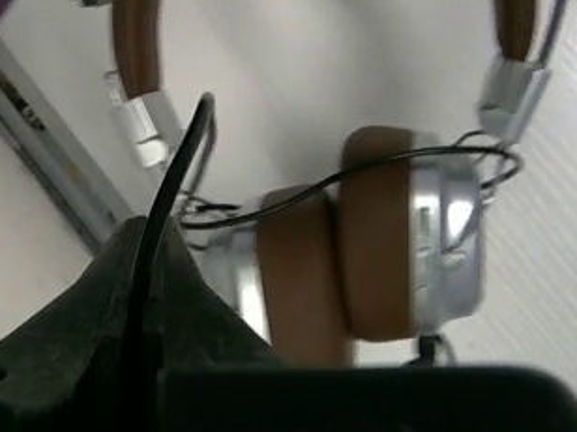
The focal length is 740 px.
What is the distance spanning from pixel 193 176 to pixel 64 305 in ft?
0.95

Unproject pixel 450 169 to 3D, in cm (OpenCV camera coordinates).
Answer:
(5.3, -1.6, 25.7)

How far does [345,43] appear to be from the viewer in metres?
0.37

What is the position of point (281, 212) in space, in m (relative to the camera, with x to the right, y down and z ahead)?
(-0.003, -0.002, 0.265)

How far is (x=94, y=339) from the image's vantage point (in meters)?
0.09

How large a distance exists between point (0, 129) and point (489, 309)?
277mm

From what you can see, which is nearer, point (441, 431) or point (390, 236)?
point (441, 431)

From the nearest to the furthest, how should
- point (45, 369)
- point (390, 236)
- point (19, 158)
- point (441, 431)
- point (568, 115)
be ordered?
1. point (441, 431)
2. point (45, 369)
3. point (390, 236)
4. point (568, 115)
5. point (19, 158)

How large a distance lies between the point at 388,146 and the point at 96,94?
0.19m

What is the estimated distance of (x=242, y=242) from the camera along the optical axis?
0.26 metres

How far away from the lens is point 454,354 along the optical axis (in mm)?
381

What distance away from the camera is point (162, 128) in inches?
11.00

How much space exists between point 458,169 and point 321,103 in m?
0.13

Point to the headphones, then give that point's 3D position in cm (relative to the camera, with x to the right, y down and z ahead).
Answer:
[398,242], at (3.5, 0.8, 25.5)

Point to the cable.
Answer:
(184,163)

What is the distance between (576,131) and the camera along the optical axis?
36.3 cm

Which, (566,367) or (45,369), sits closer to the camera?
(45,369)

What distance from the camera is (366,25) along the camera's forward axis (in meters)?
0.37

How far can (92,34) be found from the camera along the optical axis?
1.282 ft
